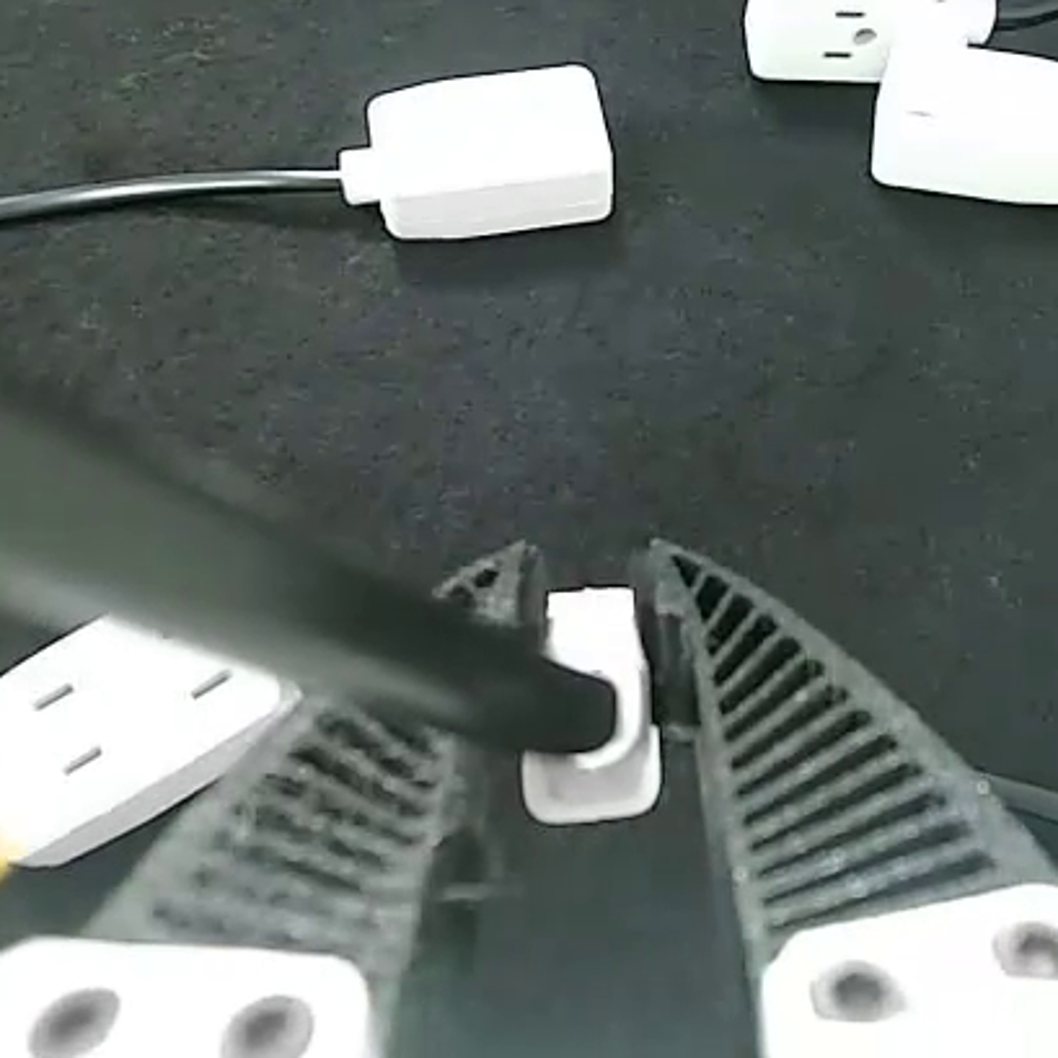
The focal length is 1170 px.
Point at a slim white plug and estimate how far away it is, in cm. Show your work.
Location: (469, 156)
Opposite edges: (340, 171), (610, 141)
Size in the image = √((610 − 340)² + (171 − 141)²) = 272 px
Physical size ≈ 5.6 cm
Distance from the camera = focal length × physical size ÷ size in the image = 1170 × 5.6 ÷ 272 = 24.1 cm
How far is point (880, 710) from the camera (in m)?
0.101
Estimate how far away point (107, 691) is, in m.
0.184
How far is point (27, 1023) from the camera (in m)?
0.071
